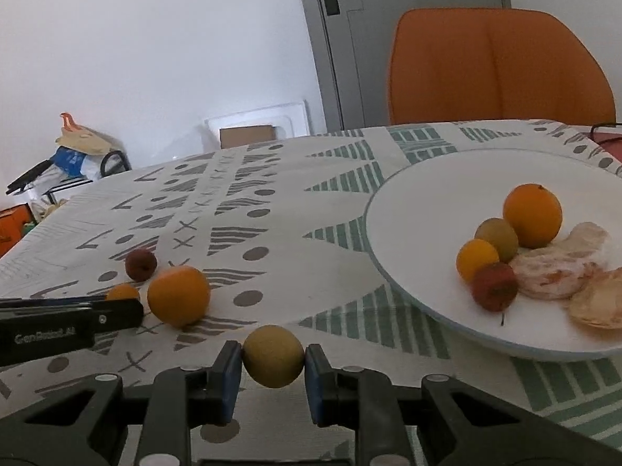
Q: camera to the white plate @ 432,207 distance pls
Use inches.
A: roughly 9.7 inches
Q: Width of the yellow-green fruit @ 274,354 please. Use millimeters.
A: roughly 21 millimeters
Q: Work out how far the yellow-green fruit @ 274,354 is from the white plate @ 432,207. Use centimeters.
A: roughly 16.8 centimeters
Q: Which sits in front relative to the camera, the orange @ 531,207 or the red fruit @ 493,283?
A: the red fruit
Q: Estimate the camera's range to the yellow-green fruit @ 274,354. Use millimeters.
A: roughly 132 millimeters
